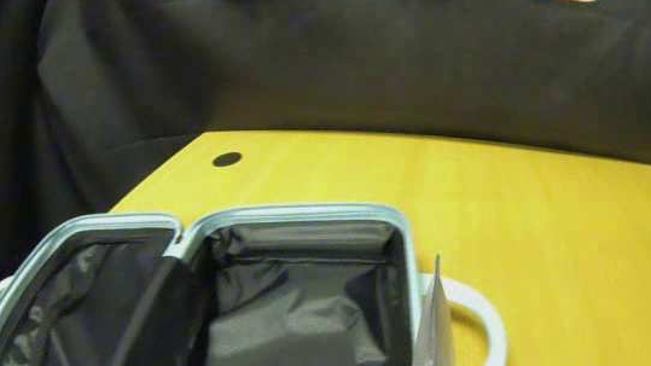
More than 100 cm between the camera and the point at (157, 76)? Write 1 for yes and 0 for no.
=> 0
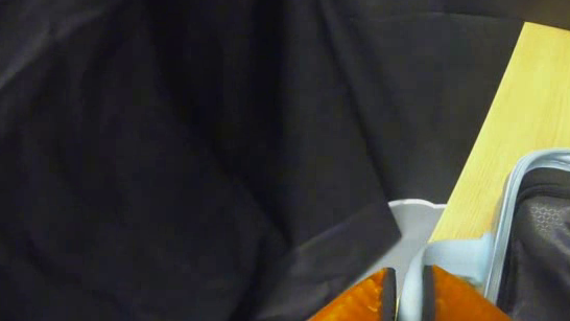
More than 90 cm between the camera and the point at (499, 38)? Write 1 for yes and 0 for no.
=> 0
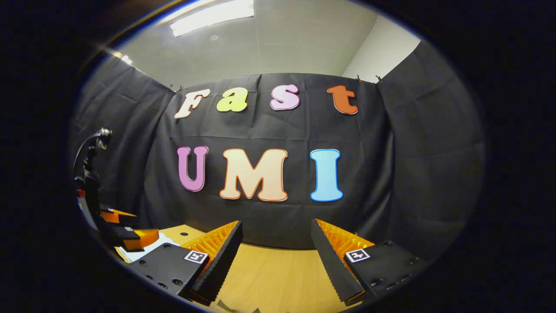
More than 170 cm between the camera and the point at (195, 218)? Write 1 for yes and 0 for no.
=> 0
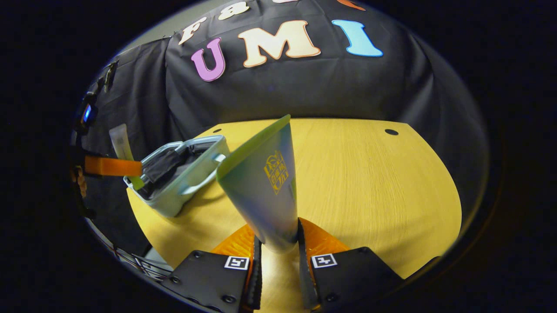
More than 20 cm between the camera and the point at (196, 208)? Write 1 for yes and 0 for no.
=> 1
